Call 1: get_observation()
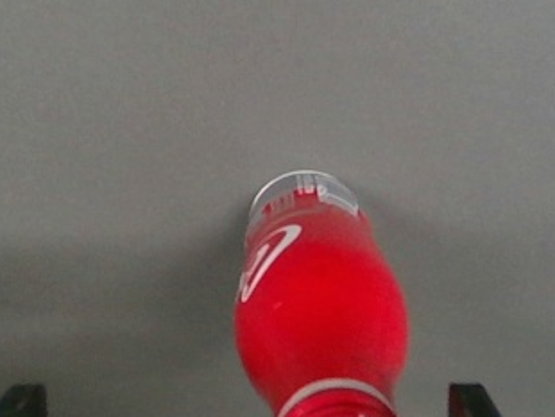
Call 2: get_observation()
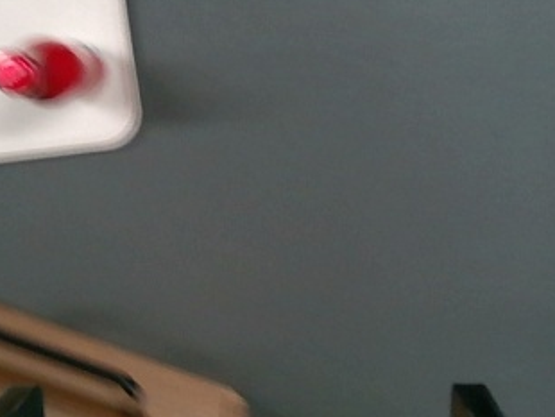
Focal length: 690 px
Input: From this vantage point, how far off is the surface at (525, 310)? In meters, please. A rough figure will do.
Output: 0.69 metres.
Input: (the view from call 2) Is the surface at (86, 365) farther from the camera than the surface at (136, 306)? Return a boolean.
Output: False
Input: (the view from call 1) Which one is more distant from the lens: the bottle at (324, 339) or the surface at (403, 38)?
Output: The surface at (403, 38).
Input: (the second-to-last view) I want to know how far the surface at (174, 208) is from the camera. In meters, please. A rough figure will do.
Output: 0.31 metres.
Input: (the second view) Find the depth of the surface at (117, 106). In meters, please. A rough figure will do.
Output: 0.63 metres.
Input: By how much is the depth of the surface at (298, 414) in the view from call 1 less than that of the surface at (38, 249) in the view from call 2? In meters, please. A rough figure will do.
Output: 0.50 metres.
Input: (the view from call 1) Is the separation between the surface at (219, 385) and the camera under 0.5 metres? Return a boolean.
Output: True
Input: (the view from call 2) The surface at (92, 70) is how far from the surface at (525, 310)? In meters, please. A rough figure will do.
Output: 0.47 metres.
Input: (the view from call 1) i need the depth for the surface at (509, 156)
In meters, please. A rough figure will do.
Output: 0.30 metres.
